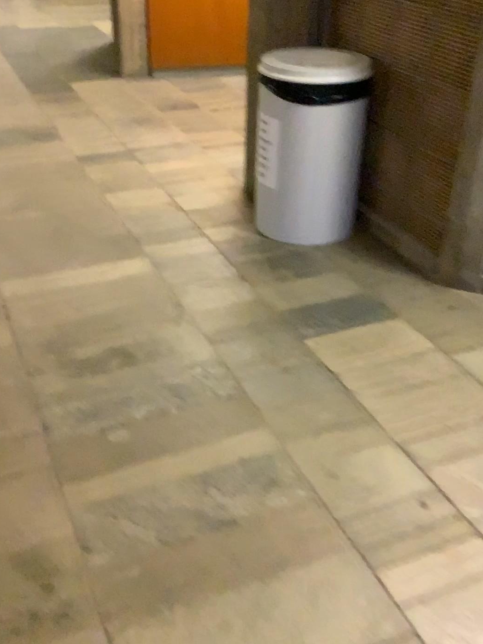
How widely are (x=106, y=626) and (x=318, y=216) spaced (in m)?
1.91

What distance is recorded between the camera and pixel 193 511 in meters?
1.88

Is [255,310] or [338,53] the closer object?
[255,310]

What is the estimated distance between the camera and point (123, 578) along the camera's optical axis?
1.71 metres

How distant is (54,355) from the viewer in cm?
246

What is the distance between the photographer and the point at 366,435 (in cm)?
214

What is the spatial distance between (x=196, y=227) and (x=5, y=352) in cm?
116

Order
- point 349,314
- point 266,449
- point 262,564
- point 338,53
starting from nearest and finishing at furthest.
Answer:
point 262,564 → point 266,449 → point 349,314 → point 338,53

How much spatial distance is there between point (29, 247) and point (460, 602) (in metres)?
2.21

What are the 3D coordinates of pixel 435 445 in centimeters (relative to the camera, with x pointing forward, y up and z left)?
(211, -35, -54)

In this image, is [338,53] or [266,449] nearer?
[266,449]

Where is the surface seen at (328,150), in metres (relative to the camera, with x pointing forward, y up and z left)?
(2.90, 0.67, -0.34)

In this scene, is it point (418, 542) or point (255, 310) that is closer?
point (418, 542)

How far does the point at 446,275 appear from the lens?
2870 millimetres

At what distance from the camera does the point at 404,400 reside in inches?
89.8

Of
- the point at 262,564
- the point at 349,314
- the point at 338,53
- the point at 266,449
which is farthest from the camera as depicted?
the point at 338,53

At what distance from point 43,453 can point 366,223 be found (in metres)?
1.83

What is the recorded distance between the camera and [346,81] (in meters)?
2.81

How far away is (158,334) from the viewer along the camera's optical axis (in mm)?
2573

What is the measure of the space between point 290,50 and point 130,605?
8.09ft

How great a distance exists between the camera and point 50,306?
107 inches

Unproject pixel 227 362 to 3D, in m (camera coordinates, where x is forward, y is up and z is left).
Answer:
(2.44, -0.13, 0.04)

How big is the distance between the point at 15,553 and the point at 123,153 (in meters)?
2.85
